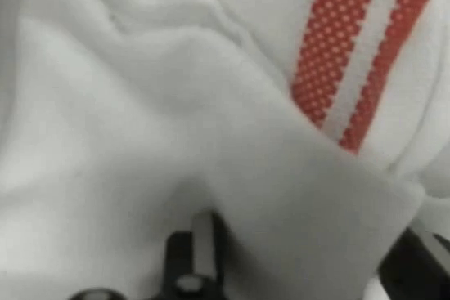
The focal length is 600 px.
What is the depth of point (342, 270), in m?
0.147
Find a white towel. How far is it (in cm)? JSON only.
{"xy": [249, 50], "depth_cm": 14.3}
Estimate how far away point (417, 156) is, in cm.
15.3
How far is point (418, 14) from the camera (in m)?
0.140
